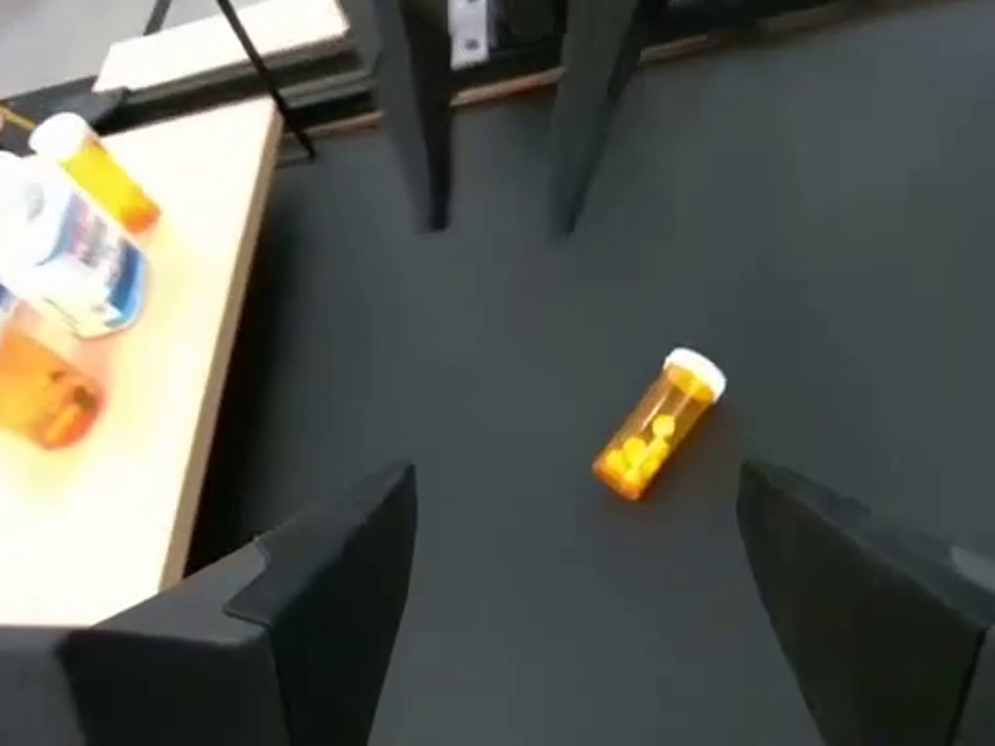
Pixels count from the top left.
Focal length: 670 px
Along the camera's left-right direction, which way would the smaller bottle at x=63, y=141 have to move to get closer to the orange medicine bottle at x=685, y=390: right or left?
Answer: right
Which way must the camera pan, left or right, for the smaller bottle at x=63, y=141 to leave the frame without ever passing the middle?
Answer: right
